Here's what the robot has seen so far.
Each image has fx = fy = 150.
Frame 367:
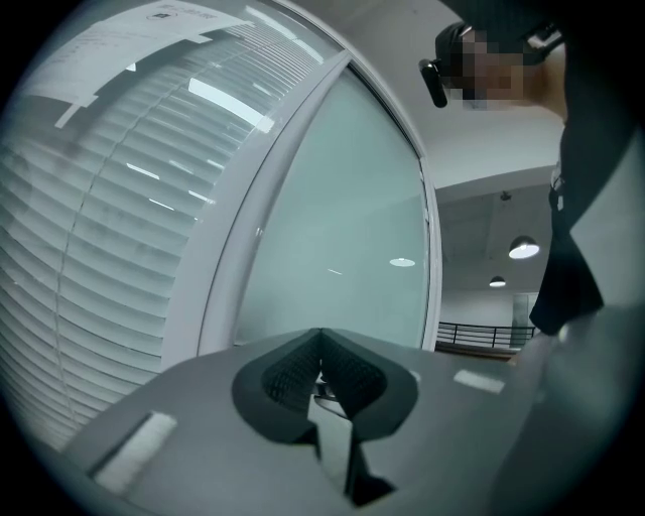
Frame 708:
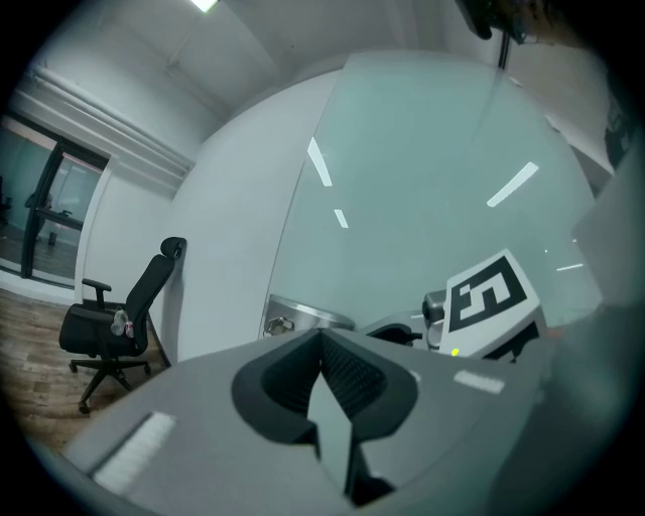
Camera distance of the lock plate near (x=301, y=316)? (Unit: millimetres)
About 237 millimeters.
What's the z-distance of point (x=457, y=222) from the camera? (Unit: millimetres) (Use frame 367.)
About 2890 millimeters.
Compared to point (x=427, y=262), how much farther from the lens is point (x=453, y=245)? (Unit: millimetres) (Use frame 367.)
About 3012 millimeters.
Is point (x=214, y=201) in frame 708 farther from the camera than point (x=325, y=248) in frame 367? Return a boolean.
True
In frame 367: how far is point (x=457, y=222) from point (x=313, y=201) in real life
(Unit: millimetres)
About 4251 millimeters.
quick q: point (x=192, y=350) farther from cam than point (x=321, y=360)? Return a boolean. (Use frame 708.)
True
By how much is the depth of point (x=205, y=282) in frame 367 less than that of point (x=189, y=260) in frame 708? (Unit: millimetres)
590 millimeters.
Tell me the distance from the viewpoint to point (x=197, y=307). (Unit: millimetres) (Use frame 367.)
About 116 millimeters.
